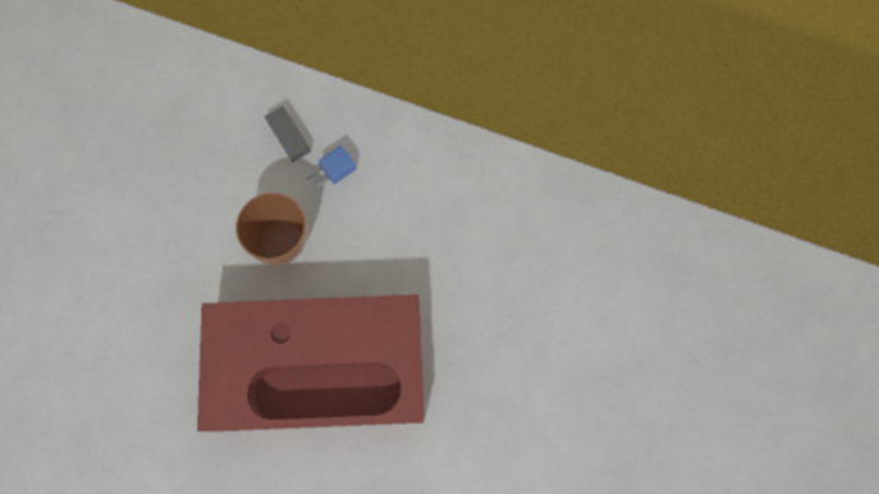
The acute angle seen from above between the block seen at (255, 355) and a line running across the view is 3°.
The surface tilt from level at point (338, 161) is 2°.
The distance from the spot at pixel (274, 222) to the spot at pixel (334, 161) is 3.3 in.
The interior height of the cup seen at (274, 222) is 2.2 in.
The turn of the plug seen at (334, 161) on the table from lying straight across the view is 37°.
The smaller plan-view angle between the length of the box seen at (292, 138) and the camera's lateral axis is 57°.
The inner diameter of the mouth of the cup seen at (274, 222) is 2.4 in.
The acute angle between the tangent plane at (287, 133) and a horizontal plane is 0°.
